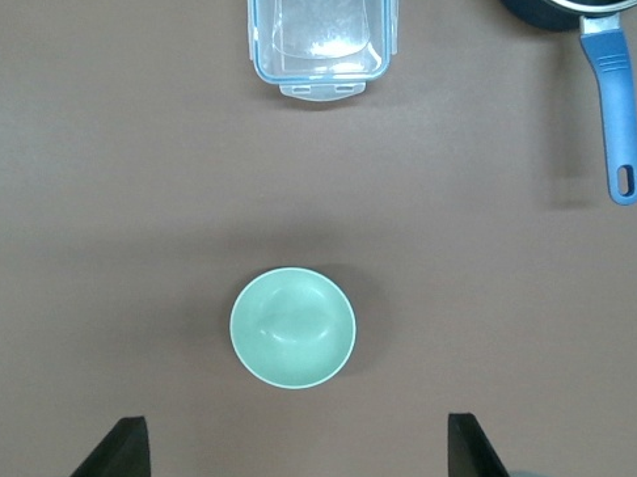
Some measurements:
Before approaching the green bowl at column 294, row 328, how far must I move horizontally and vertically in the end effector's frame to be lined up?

Left by 0.029m, down by 0.092m

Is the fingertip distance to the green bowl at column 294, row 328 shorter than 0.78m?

Yes

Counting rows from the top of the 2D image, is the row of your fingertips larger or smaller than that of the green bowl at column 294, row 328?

Larger

